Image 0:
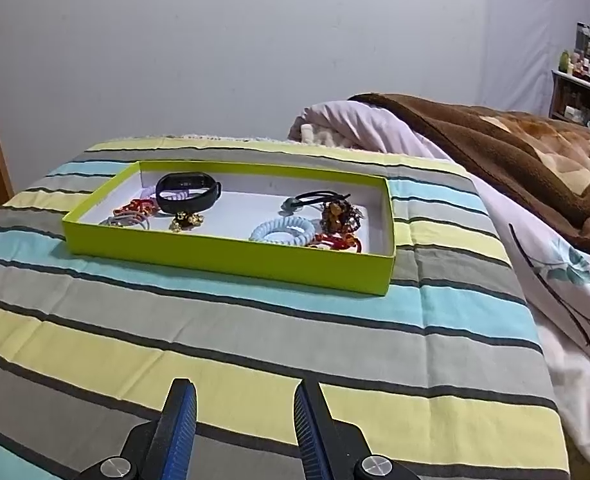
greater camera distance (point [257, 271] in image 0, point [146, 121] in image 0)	point [146, 121] in image 0
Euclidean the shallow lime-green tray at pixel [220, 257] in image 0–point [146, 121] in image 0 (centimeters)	124.0
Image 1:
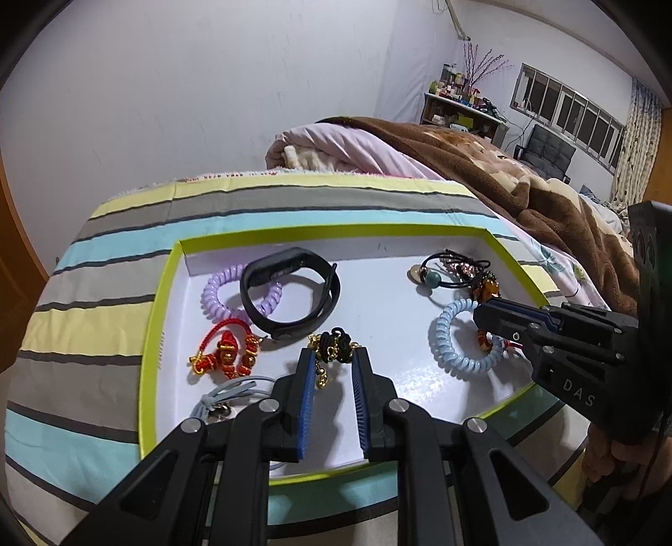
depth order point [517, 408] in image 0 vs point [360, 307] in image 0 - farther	point [360, 307] in image 0
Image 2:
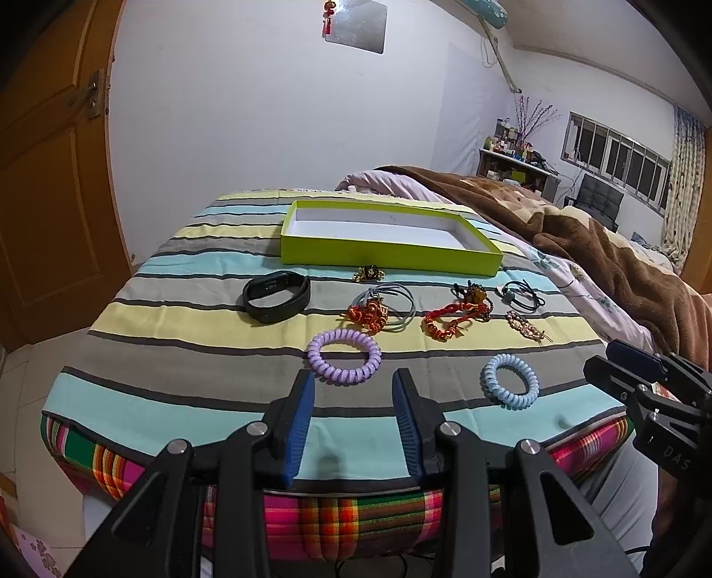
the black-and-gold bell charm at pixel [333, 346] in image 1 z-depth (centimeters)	13.2
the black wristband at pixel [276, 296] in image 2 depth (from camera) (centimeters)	25.4
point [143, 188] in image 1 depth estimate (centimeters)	26.8
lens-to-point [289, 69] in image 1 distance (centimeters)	91.7
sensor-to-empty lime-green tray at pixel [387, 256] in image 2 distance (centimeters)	30.2
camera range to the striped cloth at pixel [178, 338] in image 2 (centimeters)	19.2
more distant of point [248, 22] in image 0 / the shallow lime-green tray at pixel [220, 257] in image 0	point [248, 22] in image 0
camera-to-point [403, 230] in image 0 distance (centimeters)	37.1
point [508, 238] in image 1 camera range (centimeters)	28.5
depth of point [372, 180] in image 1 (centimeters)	33.0
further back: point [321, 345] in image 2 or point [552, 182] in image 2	point [552, 182] in image 2
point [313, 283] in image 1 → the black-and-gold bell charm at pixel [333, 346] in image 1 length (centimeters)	6.4
